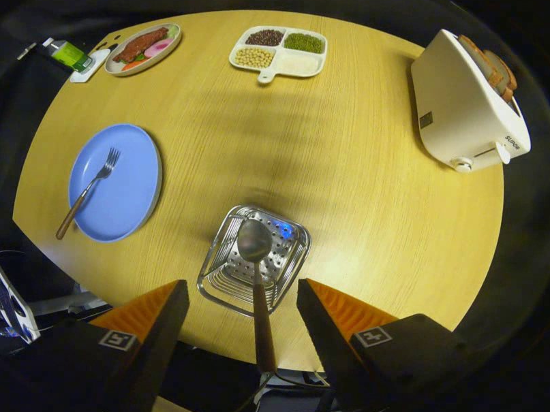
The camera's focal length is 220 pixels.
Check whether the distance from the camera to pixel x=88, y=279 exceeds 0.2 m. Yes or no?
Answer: yes
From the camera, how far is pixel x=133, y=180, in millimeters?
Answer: 284 mm
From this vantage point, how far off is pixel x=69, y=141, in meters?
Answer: 0.309 m
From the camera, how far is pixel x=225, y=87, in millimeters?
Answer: 299 mm
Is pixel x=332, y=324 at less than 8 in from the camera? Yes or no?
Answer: yes
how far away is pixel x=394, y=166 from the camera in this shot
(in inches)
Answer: 10.7 in
